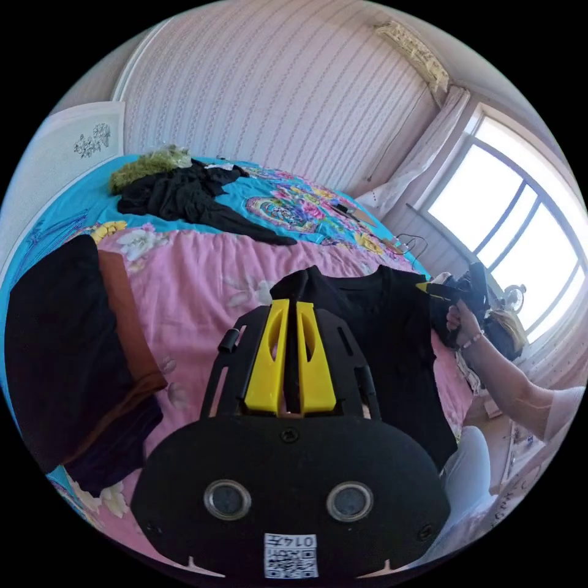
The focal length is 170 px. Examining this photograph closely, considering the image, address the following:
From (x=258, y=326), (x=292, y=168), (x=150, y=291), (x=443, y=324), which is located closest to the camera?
(x=258, y=326)

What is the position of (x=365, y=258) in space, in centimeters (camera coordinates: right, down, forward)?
(31.6, -19.0, 74.8)

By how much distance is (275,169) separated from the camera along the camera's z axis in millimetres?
1314

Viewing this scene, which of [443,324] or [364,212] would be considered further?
[364,212]

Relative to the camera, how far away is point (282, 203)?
2.579ft

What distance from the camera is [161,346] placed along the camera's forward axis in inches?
8.36

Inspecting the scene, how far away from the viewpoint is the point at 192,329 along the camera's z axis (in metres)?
0.255

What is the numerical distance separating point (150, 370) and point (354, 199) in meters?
2.117

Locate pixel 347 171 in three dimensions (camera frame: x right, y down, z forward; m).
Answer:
(0.558, -1.418, 1.542)

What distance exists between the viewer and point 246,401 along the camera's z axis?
0.060 meters

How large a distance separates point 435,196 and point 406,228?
0.607 m

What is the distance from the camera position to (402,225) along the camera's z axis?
1.792m

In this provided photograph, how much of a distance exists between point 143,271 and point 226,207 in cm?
40.8

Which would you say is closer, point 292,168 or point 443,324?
point 443,324

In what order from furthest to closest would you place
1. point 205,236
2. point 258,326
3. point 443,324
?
point 443,324, point 205,236, point 258,326

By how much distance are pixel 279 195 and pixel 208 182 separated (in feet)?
1.323

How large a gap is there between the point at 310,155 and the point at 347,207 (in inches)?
30.06

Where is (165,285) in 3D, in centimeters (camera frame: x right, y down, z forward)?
(-25.2, -2.7, 27.5)

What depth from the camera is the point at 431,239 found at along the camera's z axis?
5.060 feet

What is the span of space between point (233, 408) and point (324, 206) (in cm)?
119.5

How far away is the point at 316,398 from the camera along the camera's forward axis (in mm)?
62

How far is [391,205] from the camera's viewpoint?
1777mm

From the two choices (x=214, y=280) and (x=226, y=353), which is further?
(x=214, y=280)
